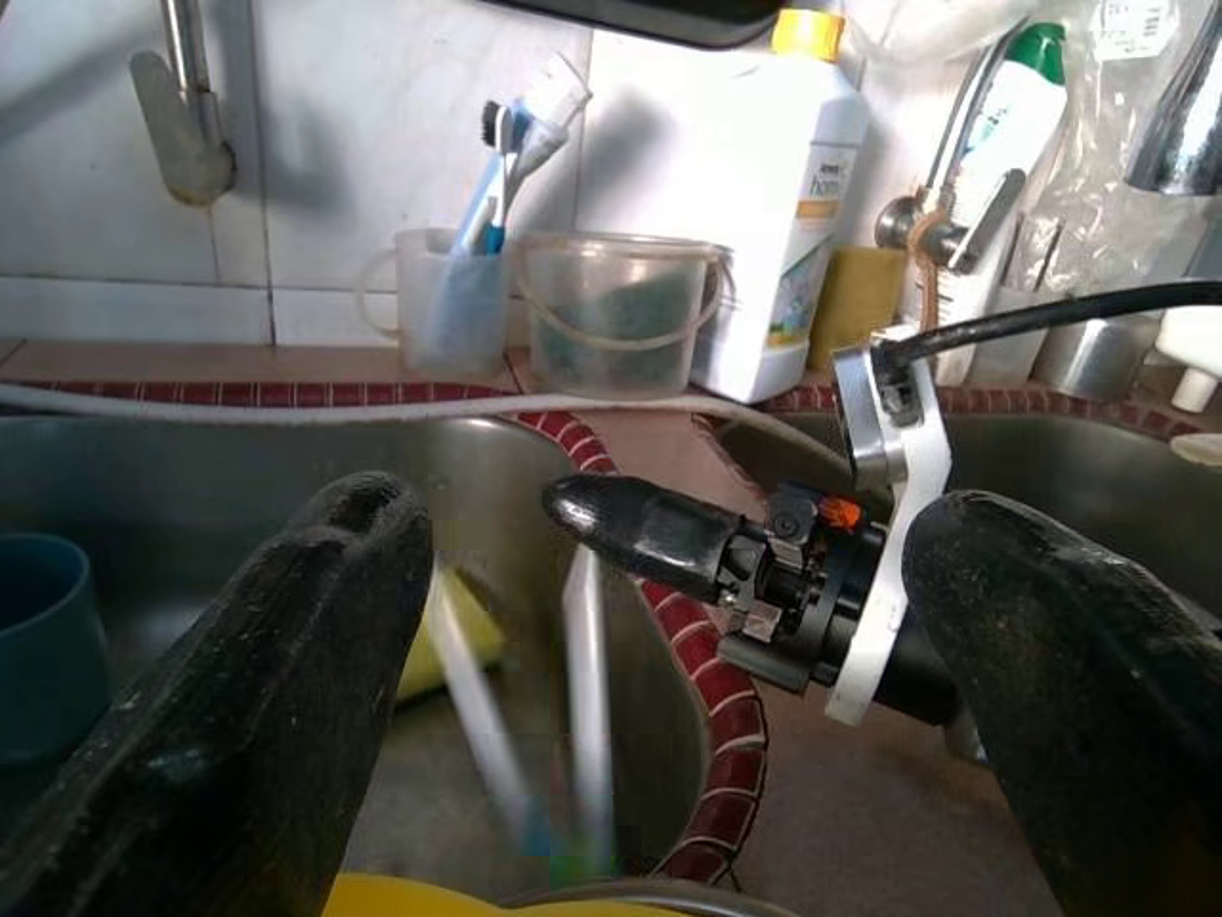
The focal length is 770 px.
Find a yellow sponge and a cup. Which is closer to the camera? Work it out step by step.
Yellow sponge: pixel (422, 677), depth ≈ 44.3 cm
Cup: pixel (52, 640), depth ≈ 35.4 cm
Compare the depths: 35.4 < 44.3
Closer: cup
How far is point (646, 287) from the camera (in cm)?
43.4
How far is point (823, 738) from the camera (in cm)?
25.3
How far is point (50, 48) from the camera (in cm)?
39.7
